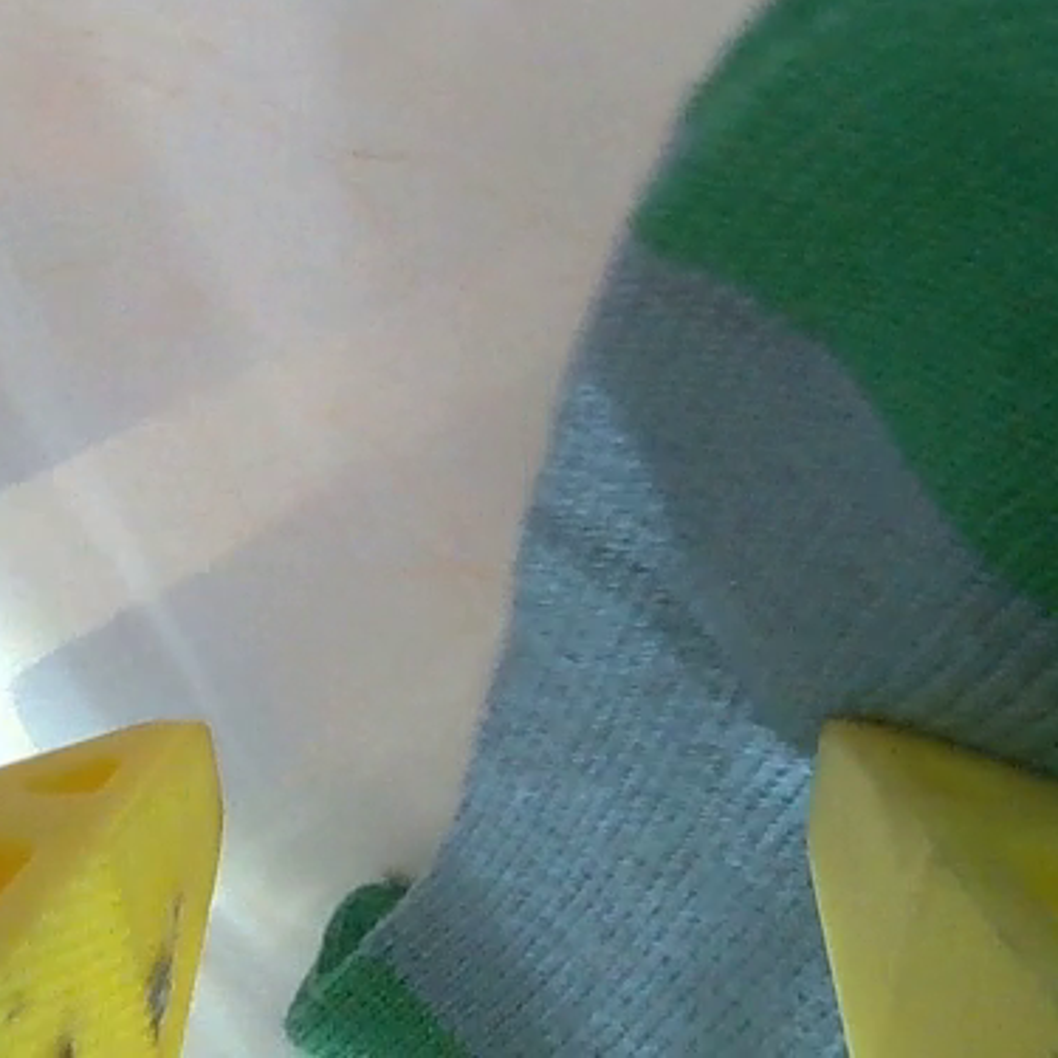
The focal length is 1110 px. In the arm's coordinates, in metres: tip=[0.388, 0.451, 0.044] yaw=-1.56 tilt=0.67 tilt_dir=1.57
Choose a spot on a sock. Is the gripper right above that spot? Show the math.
Sock: pixel (986, 416)
Spot straight below the gripper: (639, 658)
Gap right in the image ≈ 0.026 m
Gap up in the image ≈ 0.037 m
Image right, in the arm's axes = (cos(yaw), sin(yaw)) = (cos(-1.56), sin(-1.56)) = (0.011, -1.000)
Image up, in the arm's axes = (-sin(yaw), cos(yaw)) = (1.000, 0.011)
Move = gap right × image right + gap up × image up = 0.026 × (0.011, -1.000) + 0.037 × (1.000, 0.011) = (0.037, -0.026) m
New position = tip + move = (0.388, 0.451) + (0.037, -0.026) = (0.425, 0.425) m
Distance to move = √(0.037² + (-0.026)²) = 0.045 m
Lined up (within 0.02 m)? 0.045 ≥ 0.02, so no
